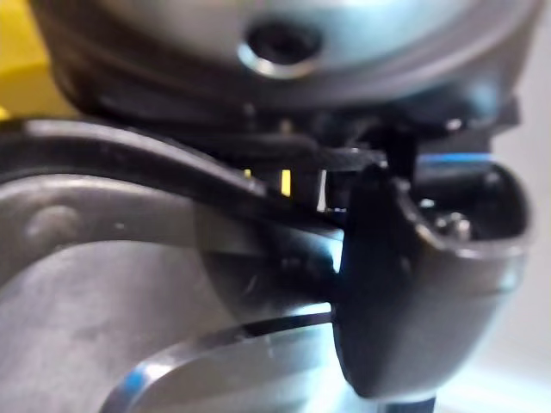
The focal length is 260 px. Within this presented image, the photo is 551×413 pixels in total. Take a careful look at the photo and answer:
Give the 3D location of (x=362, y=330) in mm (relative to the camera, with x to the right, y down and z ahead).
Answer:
(18, 27, 61)

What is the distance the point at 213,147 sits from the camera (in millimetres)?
59

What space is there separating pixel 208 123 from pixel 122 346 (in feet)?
0.185

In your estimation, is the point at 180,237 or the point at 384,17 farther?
the point at 180,237

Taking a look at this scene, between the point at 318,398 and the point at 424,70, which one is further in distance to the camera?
the point at 318,398

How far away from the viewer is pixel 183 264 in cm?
6.6

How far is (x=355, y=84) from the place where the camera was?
0.149ft

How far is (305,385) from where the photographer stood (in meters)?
0.093

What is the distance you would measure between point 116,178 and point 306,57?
0.046 m

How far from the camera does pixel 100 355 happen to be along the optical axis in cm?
6.0

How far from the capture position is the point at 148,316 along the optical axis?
0.064 m

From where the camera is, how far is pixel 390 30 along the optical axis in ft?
0.134

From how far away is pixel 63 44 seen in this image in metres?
0.043

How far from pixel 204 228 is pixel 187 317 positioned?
0.024 metres

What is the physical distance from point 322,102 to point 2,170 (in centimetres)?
6.1

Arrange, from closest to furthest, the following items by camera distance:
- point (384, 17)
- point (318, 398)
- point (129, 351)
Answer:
point (384, 17)
point (129, 351)
point (318, 398)

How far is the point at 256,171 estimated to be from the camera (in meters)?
0.078

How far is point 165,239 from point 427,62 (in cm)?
6.5

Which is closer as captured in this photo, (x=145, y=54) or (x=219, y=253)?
(x=145, y=54)

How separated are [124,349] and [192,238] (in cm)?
3.1

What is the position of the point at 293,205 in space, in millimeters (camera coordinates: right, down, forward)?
(2, -4, 70)

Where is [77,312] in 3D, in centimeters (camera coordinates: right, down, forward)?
(-4.7, 2.1, 5.7)

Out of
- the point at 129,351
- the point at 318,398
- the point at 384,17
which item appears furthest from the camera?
the point at 318,398
